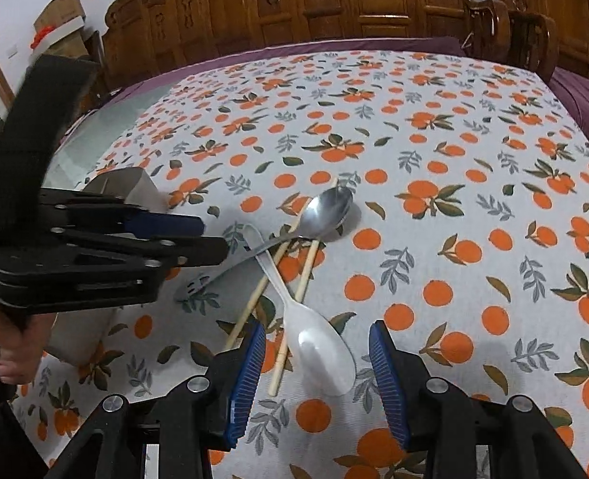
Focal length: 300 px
1. Camera-to-point at 155,470 range?
A: 14 cm B: 8 cm
A
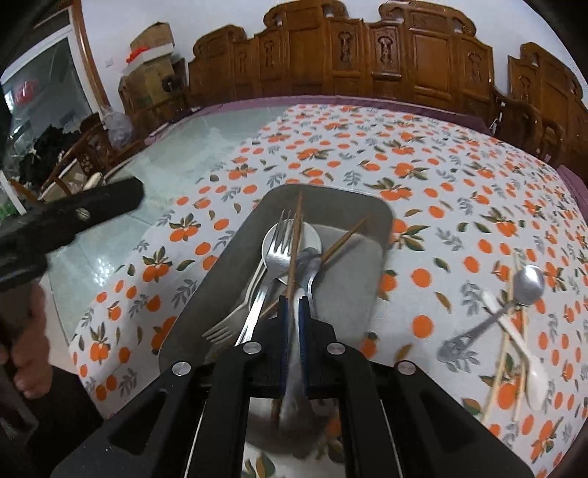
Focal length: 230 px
2. Camera-to-point at 265,138 range?
A: 45 cm B: 88 cm
A
